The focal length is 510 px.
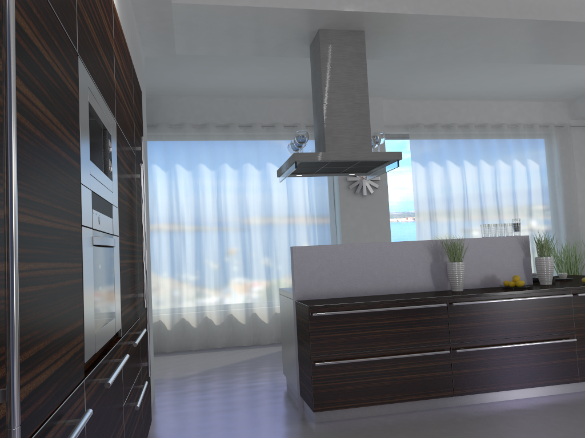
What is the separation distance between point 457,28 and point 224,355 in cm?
455

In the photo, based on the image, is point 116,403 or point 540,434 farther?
point 540,434

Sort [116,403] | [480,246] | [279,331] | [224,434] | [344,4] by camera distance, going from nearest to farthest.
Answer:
1. [116,403]
2. [224,434]
3. [344,4]
4. [480,246]
5. [279,331]

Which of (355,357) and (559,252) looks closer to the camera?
(355,357)

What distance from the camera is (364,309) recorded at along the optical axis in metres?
3.73

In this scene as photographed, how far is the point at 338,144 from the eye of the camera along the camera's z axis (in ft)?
14.4

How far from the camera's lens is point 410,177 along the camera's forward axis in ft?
25.7

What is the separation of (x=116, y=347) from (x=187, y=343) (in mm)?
4869

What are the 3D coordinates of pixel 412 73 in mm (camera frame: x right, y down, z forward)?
(1559, -1893, 6598)

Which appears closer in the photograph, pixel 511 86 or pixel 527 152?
pixel 511 86

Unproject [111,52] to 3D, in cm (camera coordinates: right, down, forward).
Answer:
(-82, -76, 231)

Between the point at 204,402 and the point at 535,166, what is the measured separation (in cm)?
637

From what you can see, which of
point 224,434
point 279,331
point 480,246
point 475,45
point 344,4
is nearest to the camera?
point 224,434

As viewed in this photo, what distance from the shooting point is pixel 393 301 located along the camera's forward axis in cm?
382

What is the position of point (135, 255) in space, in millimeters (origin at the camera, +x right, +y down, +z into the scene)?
(-915, 211, 2944)

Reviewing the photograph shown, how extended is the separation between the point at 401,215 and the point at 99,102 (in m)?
6.30

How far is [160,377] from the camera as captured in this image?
17.7 ft

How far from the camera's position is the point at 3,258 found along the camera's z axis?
90 cm

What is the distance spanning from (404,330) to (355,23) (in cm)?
261

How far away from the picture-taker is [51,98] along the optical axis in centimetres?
126

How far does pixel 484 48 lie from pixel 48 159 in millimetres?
4879

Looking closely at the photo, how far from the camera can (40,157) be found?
1.15 meters

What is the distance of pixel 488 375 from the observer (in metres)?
3.93
